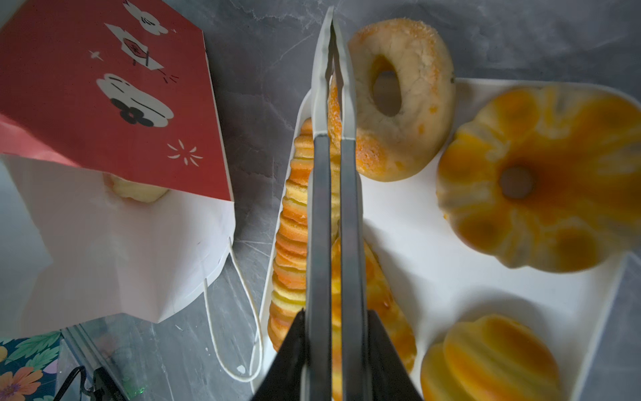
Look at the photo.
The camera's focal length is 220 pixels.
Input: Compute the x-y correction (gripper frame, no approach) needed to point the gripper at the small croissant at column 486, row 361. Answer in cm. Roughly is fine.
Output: Go 8 cm to the right and 4 cm down.
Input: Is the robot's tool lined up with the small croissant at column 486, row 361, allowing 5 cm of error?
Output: no
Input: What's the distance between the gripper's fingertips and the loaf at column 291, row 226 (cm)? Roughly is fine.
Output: 10 cm away.
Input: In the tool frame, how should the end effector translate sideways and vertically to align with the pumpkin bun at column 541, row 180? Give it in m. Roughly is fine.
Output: To line the gripper up with the pumpkin bun at column 541, row 180 in its own frame, it should move 0.11 m to the right and 0.04 m up.
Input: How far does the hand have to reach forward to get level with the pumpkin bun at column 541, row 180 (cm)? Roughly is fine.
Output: About 5 cm along the axis.
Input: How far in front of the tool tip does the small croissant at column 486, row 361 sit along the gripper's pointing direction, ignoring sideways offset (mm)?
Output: 7 mm or so.
